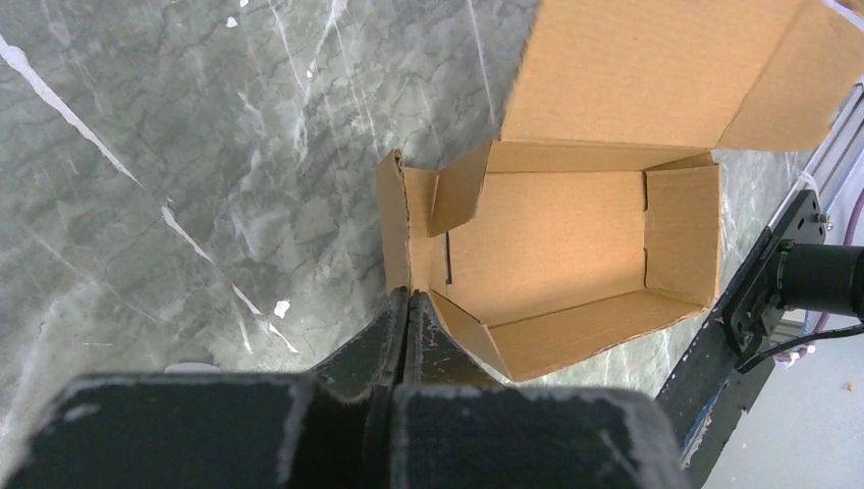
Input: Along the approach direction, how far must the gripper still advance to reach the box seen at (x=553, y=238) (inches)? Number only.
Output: 3.8
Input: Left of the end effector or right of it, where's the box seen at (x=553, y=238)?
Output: right
